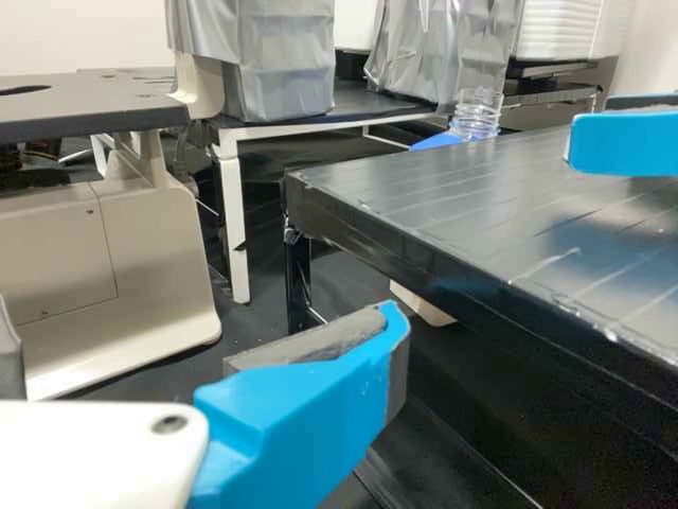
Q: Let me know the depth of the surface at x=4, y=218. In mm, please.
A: 274 millimeters, roughly.
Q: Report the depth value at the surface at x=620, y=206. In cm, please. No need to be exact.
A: The camera is 21 centimeters from the surface at x=620, y=206.
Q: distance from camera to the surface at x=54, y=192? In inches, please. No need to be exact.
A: Its depth is about 12 inches.
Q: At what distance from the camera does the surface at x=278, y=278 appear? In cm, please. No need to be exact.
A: It's roughly 46 centimeters from the lens.
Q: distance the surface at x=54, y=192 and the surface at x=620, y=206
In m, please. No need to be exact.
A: ~0.32 meters
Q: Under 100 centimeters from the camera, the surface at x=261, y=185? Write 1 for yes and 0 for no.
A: 1
